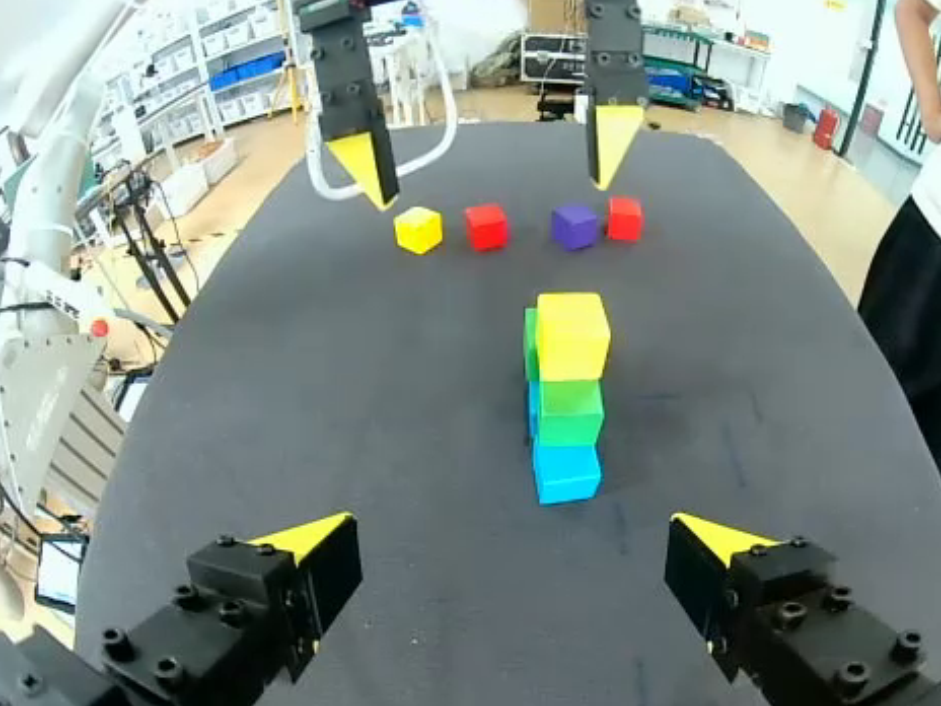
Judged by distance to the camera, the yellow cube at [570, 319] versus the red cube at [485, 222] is closer.
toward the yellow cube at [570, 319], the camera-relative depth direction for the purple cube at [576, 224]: closer
